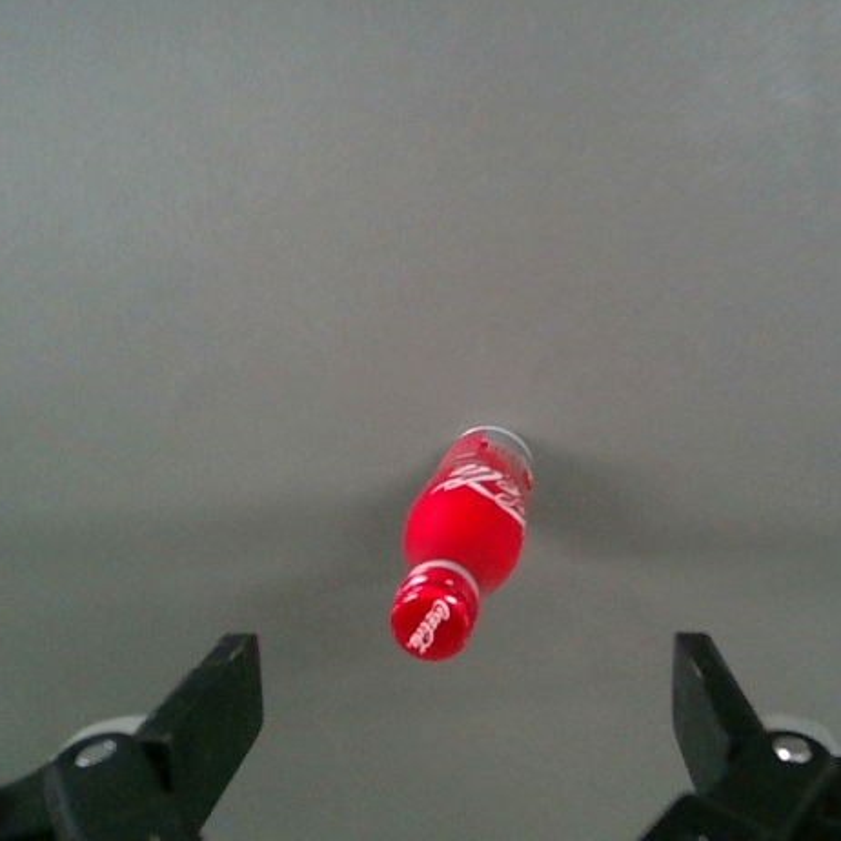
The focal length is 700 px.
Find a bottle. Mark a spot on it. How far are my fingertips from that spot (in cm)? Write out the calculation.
Where the fingertips would meet: pixel (459, 646), depth ≈ 15.5 cm
Bottle: pixel (468, 517), depth ≈ 28.2 cm
Forward = object depth - fingertip depth = 28.2 - 15.5 = 12.7 cm
Right of the fingertips ≈ -0.4 cm
Down from the fingertips ≈ -0.8 cm
Straight-line distance = √(forward² + right² + down²) = √(12.7² + (-0.4)² + (-0.8)²) = 12.7 cm
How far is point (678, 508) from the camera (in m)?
0.404
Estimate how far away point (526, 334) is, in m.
0.390
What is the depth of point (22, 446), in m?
0.418
